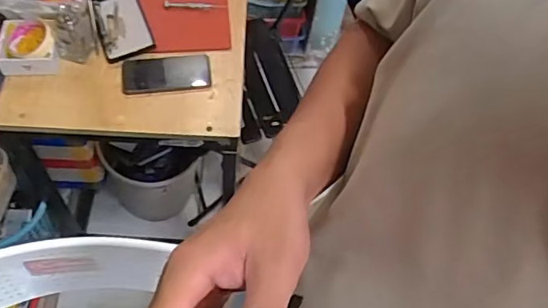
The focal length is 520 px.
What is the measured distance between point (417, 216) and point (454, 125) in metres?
0.06

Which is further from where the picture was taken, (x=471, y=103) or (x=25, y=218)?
(x=25, y=218)

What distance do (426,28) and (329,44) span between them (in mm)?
1449

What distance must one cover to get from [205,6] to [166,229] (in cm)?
74.4

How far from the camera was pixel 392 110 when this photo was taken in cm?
31.9

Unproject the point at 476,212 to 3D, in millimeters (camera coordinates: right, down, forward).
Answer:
(100, 29, 266)

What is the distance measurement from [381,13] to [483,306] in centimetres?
23.6

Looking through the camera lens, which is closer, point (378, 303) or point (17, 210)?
point (378, 303)

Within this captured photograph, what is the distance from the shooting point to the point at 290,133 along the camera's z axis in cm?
36.1

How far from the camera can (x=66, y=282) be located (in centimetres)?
77.3

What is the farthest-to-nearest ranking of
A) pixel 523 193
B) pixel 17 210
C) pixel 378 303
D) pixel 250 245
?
pixel 17 210 > pixel 378 303 > pixel 250 245 > pixel 523 193

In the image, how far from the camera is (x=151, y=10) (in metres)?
1.01

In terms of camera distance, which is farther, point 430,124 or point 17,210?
point 17,210

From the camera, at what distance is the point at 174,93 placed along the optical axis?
0.94 meters

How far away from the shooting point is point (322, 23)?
162.7cm

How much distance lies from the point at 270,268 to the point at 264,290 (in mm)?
12

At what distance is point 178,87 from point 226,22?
0.591 ft

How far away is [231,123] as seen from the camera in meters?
0.91

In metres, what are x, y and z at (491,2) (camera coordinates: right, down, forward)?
(0.110, -0.077, 0.269)

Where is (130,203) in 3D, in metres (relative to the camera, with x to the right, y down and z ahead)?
(-0.426, 0.147, 1.505)

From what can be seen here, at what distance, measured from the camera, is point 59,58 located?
0.93m

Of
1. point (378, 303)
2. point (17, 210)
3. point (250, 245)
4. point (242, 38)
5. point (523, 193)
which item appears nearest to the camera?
point (523, 193)

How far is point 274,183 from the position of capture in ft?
1.04
